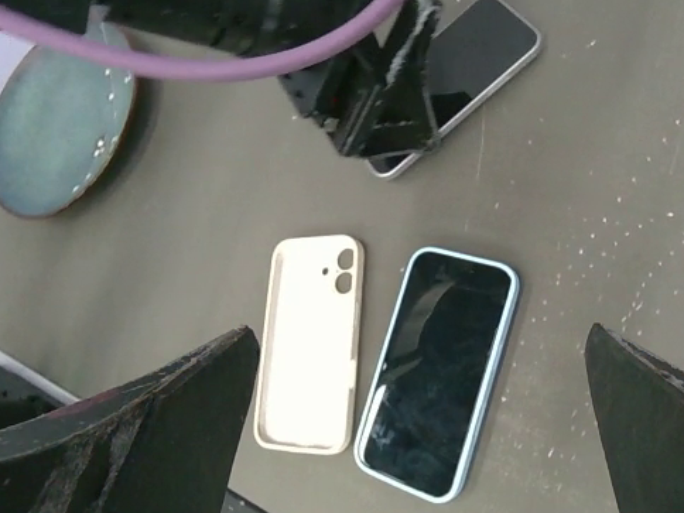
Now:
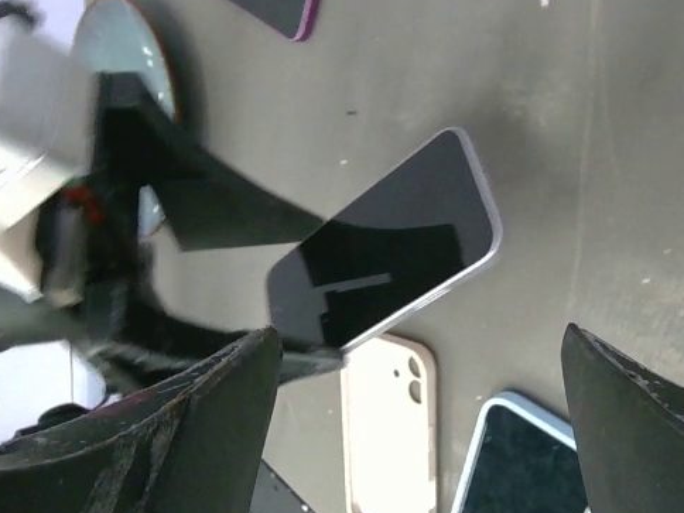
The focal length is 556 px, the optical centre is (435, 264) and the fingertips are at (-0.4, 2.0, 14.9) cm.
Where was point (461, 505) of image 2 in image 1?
[384, 363]
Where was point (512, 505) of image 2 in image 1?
[434, 339]
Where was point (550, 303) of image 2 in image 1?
[464, 186]
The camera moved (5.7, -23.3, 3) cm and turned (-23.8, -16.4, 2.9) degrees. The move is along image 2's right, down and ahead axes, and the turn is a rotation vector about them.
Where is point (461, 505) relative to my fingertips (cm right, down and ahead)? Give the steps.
Same point in image 1: (384, 363)
Lens distortion: small
Without the rotation = (384, 363) rotated by (23.8, 16.4, -2.9) degrees = (547, 125)
Shift in y = 125 - 505 = -380 px
Pixels from centre = 125 - 264 = -139 px
Depth = (focal length × move down - pixels from centre × move ahead) / shift = (556 × (-23.3) - (-139) × 3) / (-380) = (-12954.8 - (-417)) / (-380) = -12537.8 / (-380) = 33.0 cm
Right of the camera = (x - centre x) × depth / focal length = (461 - 435) × 33.0 / 556 = 1.5 cm
Down from the camera = (y - centre y) × depth / focal length = (505 - 264) × 33.0 / 556 = 14.3 cm
Offset = (right, down, depth) - fingertips = (1.5, 14.3, 33.0) - (-0.4, 2.0, 14.9) = (1.9, 12.3, 18.1) cm
Would the fingertips close on that exact spot? no
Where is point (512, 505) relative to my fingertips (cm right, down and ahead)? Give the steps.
Same point in image 1: (434, 339)
Lens distortion: small
Without the rotation = (434, 339) rotated by (23.8, 16.4, -2.9) degrees = (601, 95)
Shift in y = 95 - 505 = -410 px
Pixels from centre = 95 - 264 = -169 px
Depth = (focal length × move down - pixels from centre × move ahead) / shift = (556 × (-23.3) - (-169) × 3) / (-410) = (-12954.8 - (-507)) / (-410) = -12447.8 / (-410) = 30.4 cm
Right of the camera = (x - centre x) × depth / focal length = (512 - 435) × 30.4 / 556 = 4.2 cm
Down from the camera = (y - centre y) × depth / focal length = (505 - 264) × 30.4 / 556 = 13.2 cm
Offset = (right, down, depth) - fingertips = (4.2, 13.2, 30.4) - (-0.4, 2.0, 14.9) = (4.6, 11.2, 15.5) cm
Would the fingertips close on that exact spot? no
